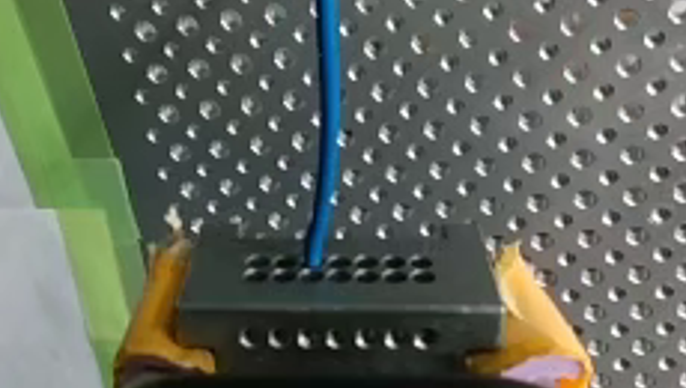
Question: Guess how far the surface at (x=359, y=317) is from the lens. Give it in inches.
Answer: approx. 4.4in

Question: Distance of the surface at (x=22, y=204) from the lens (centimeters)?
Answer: approx. 44.8cm

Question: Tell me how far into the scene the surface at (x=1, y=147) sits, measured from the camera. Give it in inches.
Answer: approx. 17.1in

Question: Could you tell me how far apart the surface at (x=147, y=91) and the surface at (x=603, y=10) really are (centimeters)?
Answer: approx. 20.0cm

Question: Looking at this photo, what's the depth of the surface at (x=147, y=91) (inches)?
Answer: approx. 15.9in

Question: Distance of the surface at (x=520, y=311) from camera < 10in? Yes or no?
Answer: yes

